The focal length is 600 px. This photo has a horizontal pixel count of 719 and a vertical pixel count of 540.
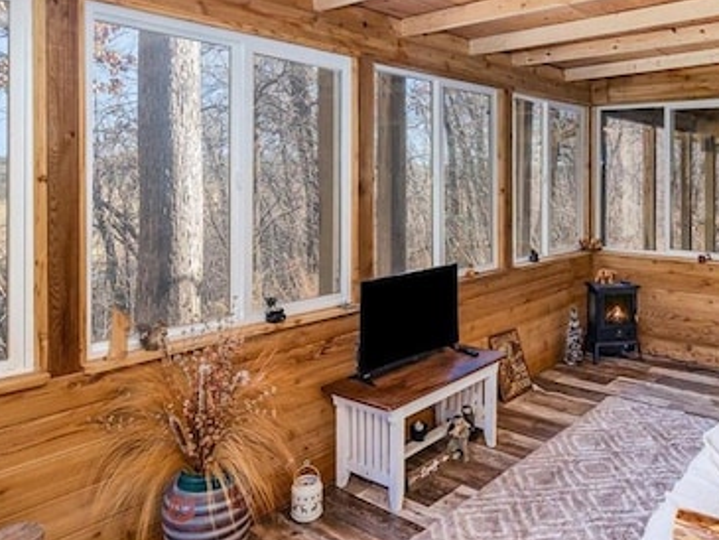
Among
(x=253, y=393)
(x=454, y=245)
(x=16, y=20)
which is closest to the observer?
(x=16, y=20)

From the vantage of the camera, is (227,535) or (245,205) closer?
(227,535)

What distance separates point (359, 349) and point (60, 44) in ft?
5.87

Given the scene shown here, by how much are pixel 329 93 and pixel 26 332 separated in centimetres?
177

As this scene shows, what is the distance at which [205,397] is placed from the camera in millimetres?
2530

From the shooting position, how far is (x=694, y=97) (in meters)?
4.65

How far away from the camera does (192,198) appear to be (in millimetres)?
2802

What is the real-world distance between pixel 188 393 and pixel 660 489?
7.56 feet

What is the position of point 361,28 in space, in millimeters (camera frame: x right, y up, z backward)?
(21, 1333, -3297)

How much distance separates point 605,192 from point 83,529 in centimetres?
473

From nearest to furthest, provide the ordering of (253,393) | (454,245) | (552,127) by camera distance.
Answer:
(253,393), (454,245), (552,127)

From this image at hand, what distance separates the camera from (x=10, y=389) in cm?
230

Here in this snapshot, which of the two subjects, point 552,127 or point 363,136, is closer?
point 363,136

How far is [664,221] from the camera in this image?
16.4ft

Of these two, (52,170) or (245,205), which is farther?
(245,205)

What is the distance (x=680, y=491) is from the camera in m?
1.95

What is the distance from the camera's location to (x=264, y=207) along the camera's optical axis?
3.06 m

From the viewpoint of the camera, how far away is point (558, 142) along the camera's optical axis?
200 inches

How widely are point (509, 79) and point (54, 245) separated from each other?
3.25m

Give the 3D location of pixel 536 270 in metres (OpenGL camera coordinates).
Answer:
(1.45, -0.01, -4.75)

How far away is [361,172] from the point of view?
11.0ft

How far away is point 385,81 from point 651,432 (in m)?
2.72

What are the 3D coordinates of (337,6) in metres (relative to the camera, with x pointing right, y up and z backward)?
(-0.10, 1.30, -2.95)
